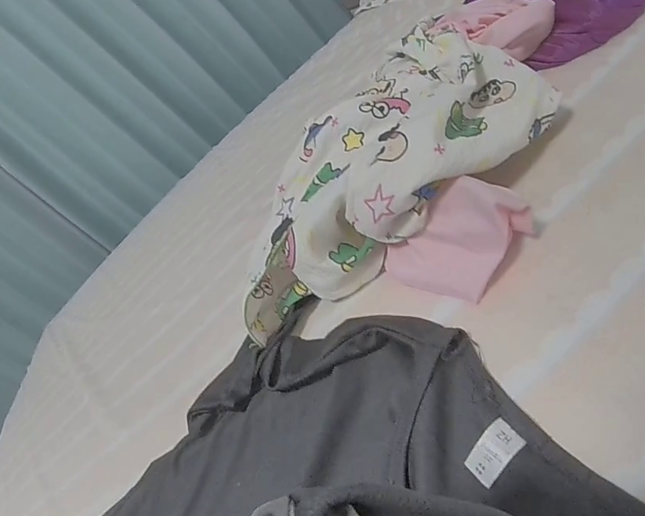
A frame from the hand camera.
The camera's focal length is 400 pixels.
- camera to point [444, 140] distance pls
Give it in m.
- I'd estimate 0.275 m.
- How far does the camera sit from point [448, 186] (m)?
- Estimated at 0.280 m.
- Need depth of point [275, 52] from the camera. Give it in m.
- Looks like 1.461 m.
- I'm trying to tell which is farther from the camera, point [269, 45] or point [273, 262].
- Looks like point [269, 45].
